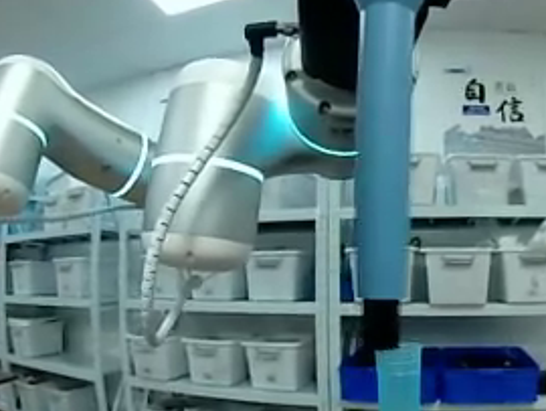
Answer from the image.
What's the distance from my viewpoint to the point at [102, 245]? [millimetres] Depth: 2582 mm.
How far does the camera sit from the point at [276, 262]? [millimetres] It's about 1968 mm away.
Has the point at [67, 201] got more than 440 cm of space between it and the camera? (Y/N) N
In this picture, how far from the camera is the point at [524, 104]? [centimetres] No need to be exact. I'd say 214 cm.
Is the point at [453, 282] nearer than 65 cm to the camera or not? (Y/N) N
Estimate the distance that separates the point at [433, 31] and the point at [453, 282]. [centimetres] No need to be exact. 170 cm or so.
